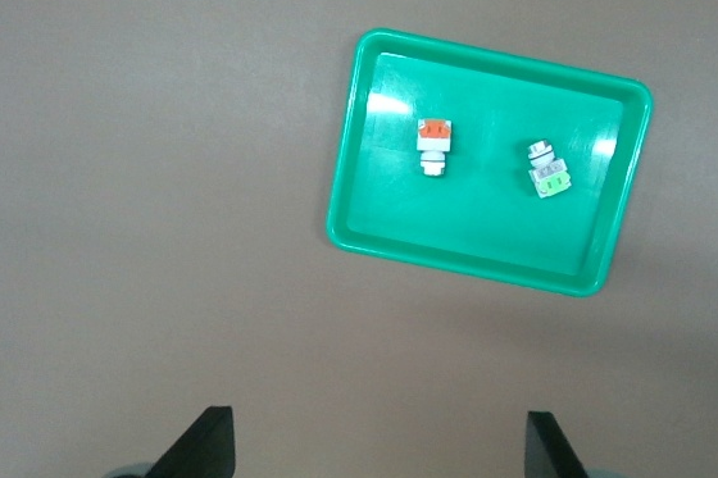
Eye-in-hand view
Give the depth of the shallow green plastic tray relative to the camera. Measure in cm. Number only.
60.5
Grasp planning: width of the shallow green plastic tray (cm)? Number only.
33.4
